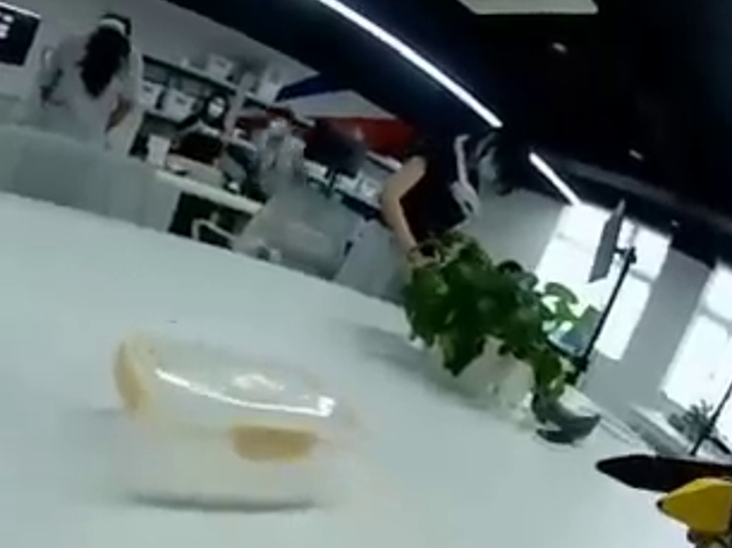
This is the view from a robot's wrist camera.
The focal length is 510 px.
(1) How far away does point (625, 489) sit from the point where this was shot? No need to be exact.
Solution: 85 centimetres
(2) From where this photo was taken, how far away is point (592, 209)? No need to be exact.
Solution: 616 centimetres
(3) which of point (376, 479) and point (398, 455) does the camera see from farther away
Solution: Point (398, 455)
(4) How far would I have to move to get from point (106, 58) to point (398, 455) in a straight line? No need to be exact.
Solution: 242 centimetres
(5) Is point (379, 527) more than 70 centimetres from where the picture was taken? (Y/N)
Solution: N
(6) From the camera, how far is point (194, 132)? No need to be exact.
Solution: 487 centimetres
